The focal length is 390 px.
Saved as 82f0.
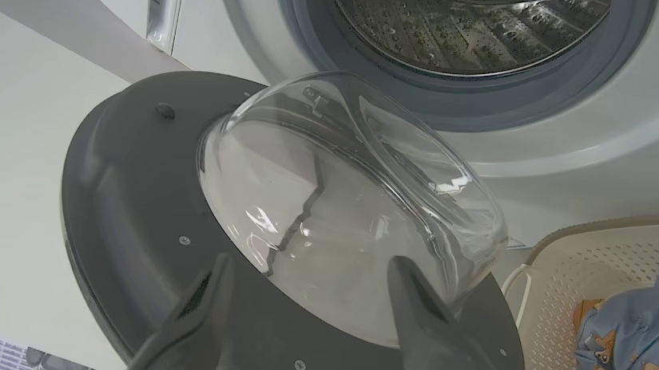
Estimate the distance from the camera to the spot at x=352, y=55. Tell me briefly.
The camera is 48.4 centimeters from the spot at x=352, y=55.
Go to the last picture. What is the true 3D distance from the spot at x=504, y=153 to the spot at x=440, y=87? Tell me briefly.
11.6 centimeters or so.
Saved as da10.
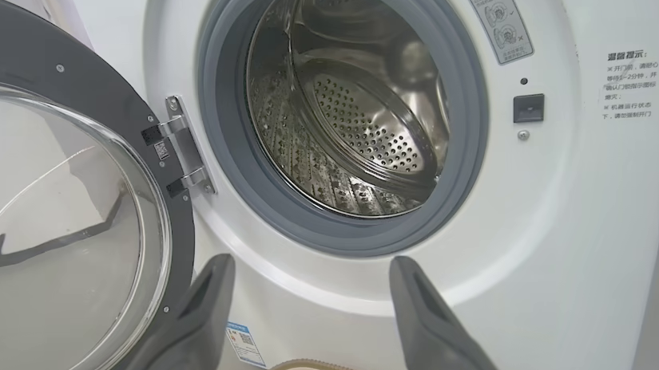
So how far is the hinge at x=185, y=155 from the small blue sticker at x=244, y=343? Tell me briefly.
It comes to 35.4 centimeters.
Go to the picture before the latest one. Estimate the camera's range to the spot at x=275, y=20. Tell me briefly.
Looks like 44.1 centimeters.
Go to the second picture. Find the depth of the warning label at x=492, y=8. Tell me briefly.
The camera is 29.5 centimeters from the warning label at x=492, y=8.
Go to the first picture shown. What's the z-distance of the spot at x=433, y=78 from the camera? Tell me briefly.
I'd estimate 52.3 centimeters.
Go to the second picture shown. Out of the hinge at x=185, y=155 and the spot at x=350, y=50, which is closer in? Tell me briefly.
Closer: the hinge at x=185, y=155
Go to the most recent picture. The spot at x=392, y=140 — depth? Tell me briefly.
70.5 centimeters from the camera.
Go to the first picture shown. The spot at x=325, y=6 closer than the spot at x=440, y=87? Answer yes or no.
Yes
